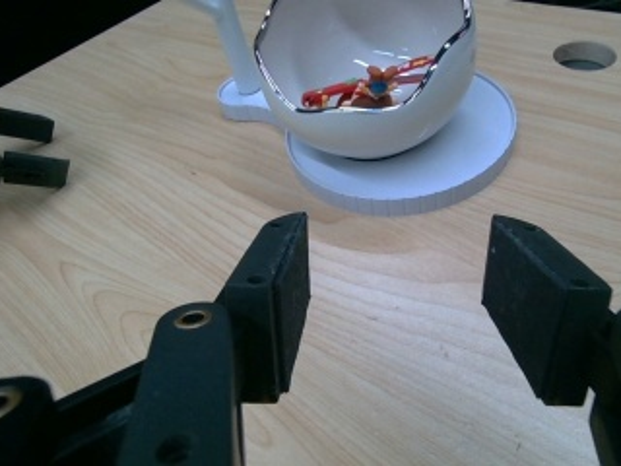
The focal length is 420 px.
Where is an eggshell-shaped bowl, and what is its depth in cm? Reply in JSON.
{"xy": [323, 37], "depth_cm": 30.7}
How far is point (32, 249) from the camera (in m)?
0.297
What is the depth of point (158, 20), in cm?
53.6
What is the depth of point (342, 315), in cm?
23.0
